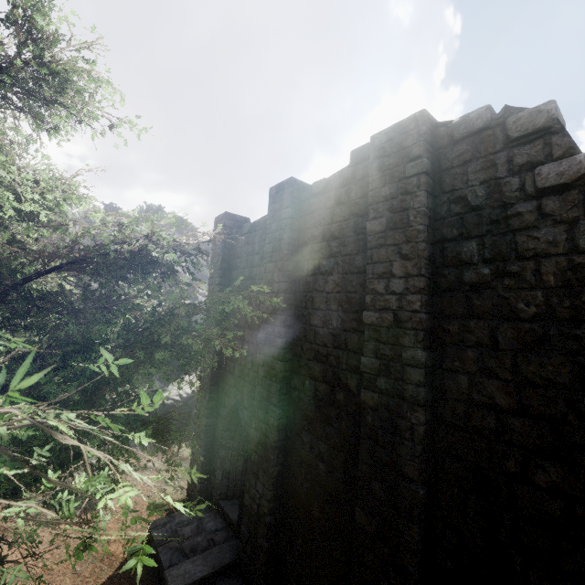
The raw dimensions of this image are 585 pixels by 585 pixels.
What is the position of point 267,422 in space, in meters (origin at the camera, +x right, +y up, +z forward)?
(-0.75, -3.89, 8.73)

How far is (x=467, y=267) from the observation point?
5172 mm

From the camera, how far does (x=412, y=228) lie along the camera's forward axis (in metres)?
5.65

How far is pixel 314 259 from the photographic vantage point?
332 inches

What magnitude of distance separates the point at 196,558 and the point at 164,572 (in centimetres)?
93

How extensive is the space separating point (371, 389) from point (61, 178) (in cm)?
782

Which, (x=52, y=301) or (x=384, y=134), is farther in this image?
(x=384, y=134)

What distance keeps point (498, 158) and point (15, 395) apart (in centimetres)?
647

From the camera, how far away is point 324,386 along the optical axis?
25.0 feet

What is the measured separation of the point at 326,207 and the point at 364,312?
11.4 feet

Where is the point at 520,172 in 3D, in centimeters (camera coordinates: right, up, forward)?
(367, 193, 470)

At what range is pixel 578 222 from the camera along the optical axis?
161 inches

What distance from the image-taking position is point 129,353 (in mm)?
3531

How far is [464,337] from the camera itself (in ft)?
16.7

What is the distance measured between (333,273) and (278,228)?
271 centimetres

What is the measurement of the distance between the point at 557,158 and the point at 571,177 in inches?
16.3

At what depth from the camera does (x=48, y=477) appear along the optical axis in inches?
38.8

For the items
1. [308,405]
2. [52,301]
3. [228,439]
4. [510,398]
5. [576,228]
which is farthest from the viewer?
[228,439]

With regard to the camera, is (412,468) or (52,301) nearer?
(52,301)

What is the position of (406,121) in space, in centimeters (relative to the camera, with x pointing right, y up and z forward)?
(234, 352, 602)

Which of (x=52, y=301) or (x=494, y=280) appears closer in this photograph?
(x=52, y=301)

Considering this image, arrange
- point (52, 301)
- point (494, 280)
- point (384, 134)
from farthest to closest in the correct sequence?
point (384, 134) → point (494, 280) → point (52, 301)

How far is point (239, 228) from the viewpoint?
1349cm
